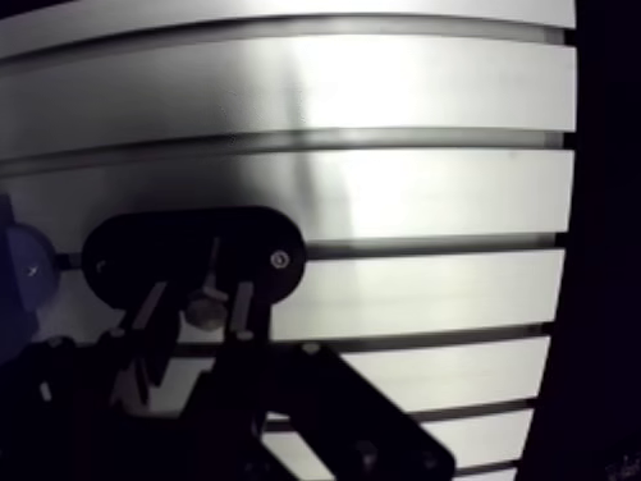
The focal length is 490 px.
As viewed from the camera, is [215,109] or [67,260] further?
[67,260]

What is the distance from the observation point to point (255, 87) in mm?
198

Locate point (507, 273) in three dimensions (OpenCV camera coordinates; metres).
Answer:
(0.092, 0.016, 0.229)

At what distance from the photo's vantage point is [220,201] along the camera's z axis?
0.696ft

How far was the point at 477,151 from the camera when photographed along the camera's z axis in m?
0.21

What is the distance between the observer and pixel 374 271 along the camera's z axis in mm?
226

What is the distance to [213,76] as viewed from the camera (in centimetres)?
19.5

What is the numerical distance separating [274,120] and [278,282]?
2.71 inches

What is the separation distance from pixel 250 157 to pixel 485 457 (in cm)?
22.2

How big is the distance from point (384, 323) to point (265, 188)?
0.09 meters

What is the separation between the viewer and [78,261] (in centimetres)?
22.2

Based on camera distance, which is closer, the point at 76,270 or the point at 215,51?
the point at 215,51

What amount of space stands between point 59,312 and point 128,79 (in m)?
0.12

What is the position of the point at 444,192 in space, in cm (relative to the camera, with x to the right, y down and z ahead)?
(5.6, -2.2, 21.6)

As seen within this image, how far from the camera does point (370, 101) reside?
0.20 meters

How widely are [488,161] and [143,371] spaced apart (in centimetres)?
16.7

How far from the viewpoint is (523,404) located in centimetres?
26.0

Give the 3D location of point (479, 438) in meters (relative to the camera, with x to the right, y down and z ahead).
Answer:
(0.095, 0.116, 0.262)

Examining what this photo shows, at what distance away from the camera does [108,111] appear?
19.7 centimetres

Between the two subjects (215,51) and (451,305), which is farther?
(451,305)

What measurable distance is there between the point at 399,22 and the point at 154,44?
0.354 feet
